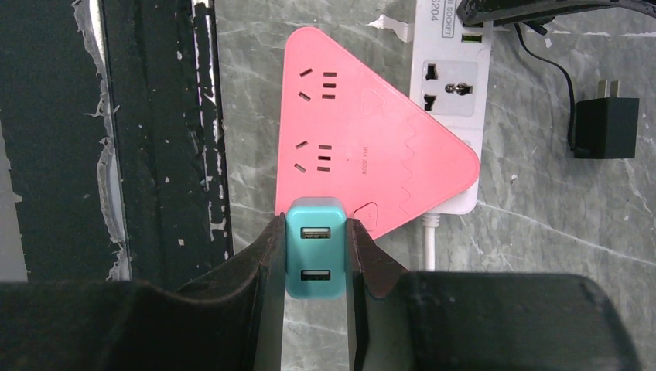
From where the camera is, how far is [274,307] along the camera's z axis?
0.097 meters

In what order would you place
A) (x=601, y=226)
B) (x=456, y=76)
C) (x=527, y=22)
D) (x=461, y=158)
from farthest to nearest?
1. (x=601, y=226)
2. (x=527, y=22)
3. (x=456, y=76)
4. (x=461, y=158)

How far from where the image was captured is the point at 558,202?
0.287m

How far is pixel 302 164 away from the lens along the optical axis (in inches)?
7.89

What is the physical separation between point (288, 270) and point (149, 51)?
0.162 meters

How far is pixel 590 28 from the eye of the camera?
0.277m

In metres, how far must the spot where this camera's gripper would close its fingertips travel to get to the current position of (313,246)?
0.011

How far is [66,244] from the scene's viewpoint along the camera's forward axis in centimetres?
19.9

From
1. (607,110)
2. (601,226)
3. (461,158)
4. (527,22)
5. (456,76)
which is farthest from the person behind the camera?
(601,226)

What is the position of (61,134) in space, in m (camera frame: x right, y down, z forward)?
(-0.159, -0.029, 0.193)

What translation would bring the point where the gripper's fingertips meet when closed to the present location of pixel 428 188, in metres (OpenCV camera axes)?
(0.060, -0.016, 0.043)

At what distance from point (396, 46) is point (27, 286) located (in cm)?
24.5

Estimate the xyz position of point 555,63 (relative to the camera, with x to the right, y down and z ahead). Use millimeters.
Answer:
(178, -97, 267)

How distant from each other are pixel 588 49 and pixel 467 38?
0.490ft

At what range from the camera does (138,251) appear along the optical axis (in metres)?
0.211

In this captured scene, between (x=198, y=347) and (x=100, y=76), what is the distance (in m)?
0.205

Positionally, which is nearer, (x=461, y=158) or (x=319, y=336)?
(x=461, y=158)

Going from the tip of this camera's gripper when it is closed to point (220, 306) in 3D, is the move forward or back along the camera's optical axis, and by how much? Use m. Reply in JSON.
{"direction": "back", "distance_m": 0.098}

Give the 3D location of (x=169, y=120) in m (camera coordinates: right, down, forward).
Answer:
(-0.104, -0.039, 0.209)

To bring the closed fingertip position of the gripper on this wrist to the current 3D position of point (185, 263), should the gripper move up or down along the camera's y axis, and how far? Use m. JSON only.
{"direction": "down", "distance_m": 0.034}

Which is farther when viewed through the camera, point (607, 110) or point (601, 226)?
point (601, 226)

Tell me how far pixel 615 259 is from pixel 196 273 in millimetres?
363

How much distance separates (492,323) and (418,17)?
21.7 centimetres

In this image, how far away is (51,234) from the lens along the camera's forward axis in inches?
7.76

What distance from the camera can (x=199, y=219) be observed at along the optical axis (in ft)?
0.720

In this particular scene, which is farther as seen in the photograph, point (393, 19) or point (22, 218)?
point (393, 19)

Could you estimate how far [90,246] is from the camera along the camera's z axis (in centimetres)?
20.3
